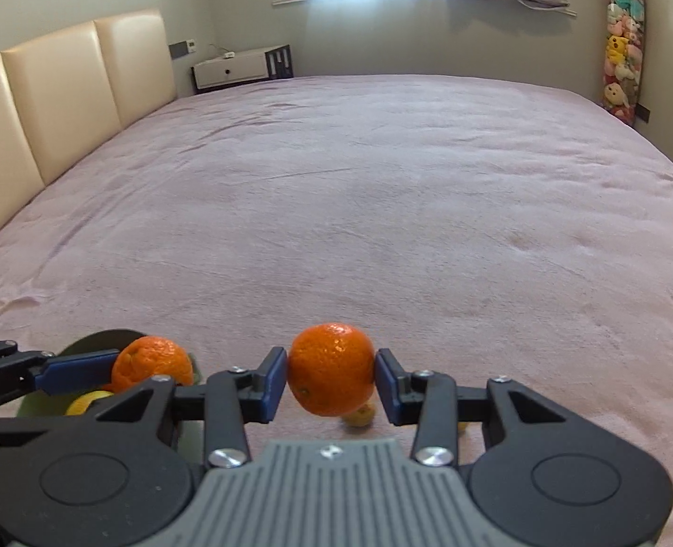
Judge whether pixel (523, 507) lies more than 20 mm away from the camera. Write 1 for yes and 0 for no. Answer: 1
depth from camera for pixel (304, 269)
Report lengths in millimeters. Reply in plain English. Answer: The depth of pixel (304, 269) is 420 mm.
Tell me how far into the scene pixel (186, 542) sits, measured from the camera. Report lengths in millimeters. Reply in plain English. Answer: The distance between the lens and pixel (186, 542) is 35 mm.
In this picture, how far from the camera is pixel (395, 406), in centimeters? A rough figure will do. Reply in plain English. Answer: Pixel (395, 406) lies at roughly 10 cm from the camera.
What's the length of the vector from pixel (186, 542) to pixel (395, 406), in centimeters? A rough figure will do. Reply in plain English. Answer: The direct distance between pixel (186, 542) and pixel (395, 406) works out to 7 cm.
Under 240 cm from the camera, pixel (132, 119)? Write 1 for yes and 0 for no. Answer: 1
